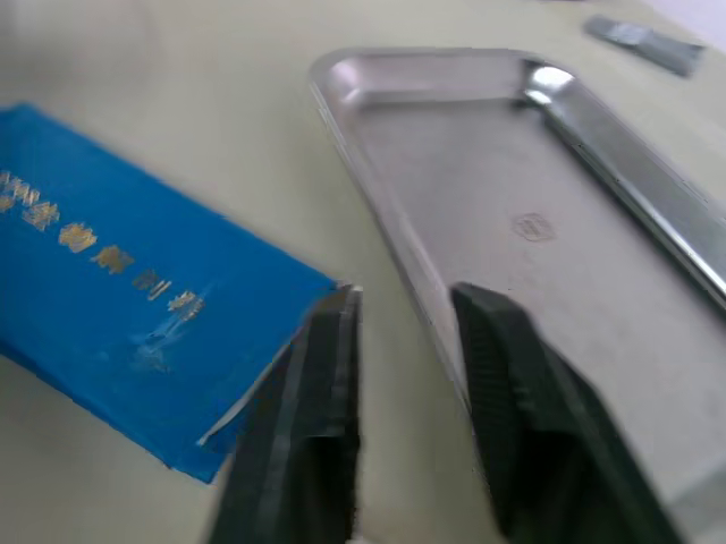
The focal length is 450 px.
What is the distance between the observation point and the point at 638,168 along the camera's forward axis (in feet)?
1.008

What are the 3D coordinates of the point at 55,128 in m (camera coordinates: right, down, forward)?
(-0.144, -0.064, 0.203)

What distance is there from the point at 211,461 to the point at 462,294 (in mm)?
89

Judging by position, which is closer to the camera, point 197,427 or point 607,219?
point 197,427

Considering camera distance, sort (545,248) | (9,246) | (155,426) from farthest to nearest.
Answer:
(545,248), (9,246), (155,426)

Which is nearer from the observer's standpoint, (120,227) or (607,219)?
(120,227)

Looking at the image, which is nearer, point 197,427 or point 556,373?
point 556,373

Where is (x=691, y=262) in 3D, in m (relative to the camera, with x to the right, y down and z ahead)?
(0.199, -0.003, 0.269)

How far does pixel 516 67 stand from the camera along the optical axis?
0.346 meters

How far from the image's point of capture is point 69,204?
0.177m

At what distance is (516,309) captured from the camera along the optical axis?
80 mm

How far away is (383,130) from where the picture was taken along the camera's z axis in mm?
281

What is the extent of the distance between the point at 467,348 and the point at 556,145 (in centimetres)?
28.5

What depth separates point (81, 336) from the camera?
5.64 inches

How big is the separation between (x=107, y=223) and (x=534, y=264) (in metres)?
0.202

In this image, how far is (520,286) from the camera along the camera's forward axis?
222 mm

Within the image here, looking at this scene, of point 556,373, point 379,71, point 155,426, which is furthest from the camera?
point 379,71

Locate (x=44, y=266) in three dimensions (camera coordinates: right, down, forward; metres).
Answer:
(-0.115, 0.000, 0.156)

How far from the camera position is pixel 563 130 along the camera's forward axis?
340 millimetres

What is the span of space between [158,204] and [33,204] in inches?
1.79

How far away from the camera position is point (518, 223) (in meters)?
0.256

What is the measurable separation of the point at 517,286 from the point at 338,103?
15.5 cm
